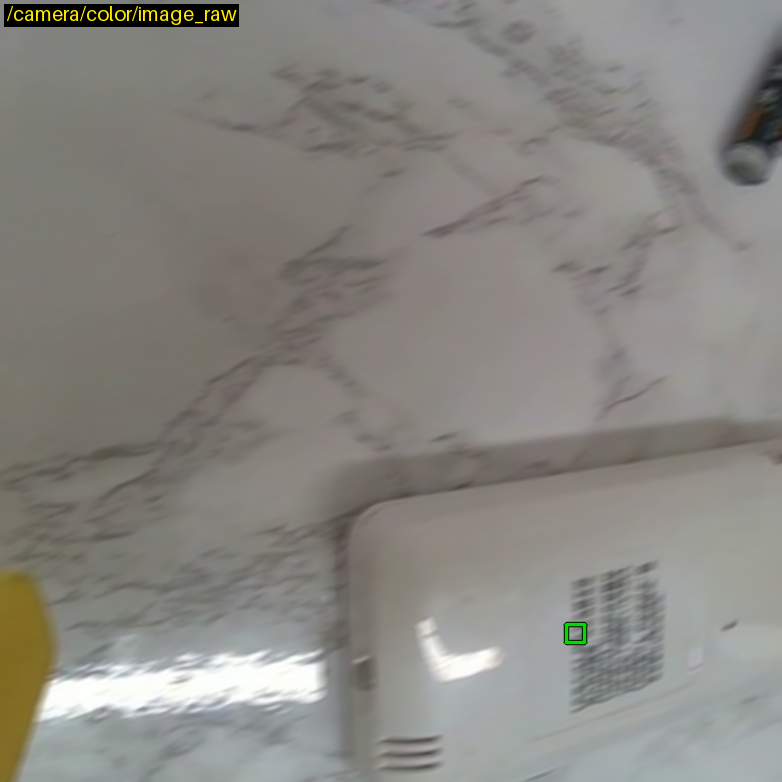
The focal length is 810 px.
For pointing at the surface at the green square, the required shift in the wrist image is down.
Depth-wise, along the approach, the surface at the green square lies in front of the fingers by 0.034 m.
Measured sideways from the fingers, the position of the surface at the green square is 0.021 m right.
